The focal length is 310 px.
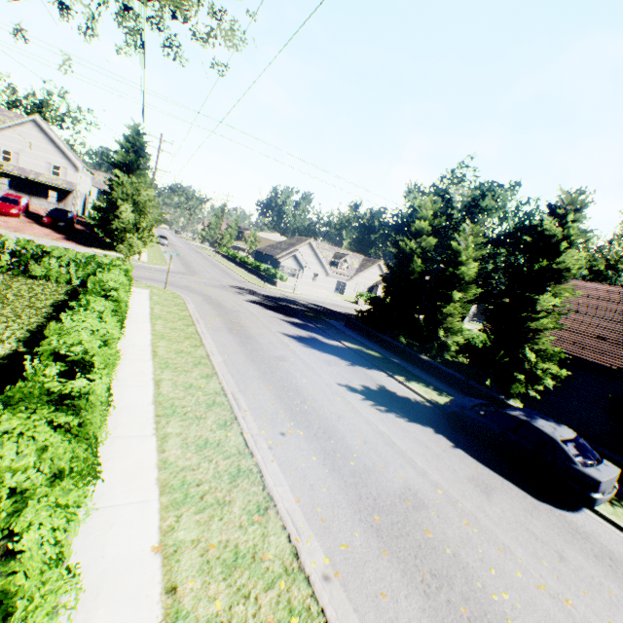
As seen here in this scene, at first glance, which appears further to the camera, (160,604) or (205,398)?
(205,398)

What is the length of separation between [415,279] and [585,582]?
682 inches

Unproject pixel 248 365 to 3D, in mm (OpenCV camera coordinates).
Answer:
(-2441, 2100, 12109)

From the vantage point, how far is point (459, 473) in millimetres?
8641

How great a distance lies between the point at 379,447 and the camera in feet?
29.0

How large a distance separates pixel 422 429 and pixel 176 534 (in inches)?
333

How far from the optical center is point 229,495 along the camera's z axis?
5.64 meters

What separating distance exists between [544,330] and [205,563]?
16229 mm

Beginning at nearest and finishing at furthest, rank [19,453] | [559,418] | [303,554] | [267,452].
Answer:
[19,453] < [303,554] < [267,452] < [559,418]

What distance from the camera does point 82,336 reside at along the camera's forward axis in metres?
6.45

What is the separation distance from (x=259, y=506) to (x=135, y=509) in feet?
6.53

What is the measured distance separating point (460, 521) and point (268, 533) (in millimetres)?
4402

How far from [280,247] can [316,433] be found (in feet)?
149

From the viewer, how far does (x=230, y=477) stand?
19.9 ft

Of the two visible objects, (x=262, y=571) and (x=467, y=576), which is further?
(x=467, y=576)

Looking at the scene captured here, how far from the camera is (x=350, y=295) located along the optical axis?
56.8 m

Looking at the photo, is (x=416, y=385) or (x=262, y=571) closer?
(x=262, y=571)

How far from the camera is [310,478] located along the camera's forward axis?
6832 mm

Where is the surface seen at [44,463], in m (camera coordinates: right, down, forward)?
(-2.89, 1.64, 3.36)

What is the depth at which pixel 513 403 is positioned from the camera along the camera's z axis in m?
13.9

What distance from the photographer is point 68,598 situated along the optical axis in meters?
3.61

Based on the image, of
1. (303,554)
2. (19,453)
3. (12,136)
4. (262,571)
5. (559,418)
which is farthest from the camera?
(12,136)

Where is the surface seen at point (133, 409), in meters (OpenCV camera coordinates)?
(-4.19, 2.31, 7.34)
